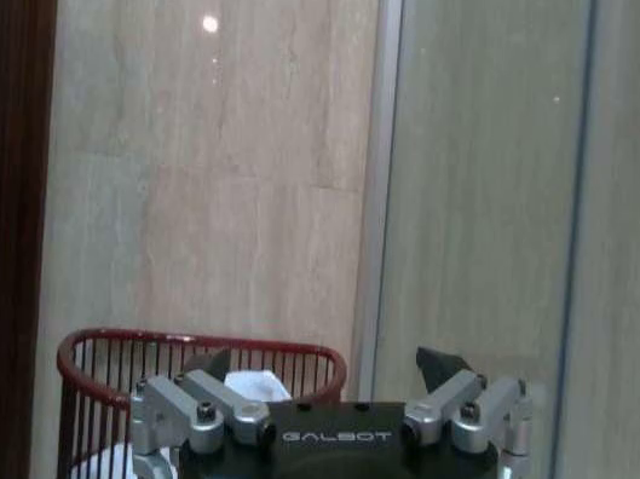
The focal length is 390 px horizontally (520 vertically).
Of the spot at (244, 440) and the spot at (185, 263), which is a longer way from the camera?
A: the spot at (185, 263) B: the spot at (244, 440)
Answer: A
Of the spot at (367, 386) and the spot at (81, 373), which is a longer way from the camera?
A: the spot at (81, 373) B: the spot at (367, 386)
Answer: B
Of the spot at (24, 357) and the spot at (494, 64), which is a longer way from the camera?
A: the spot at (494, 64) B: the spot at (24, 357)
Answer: B
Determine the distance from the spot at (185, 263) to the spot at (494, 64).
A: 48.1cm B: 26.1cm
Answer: A
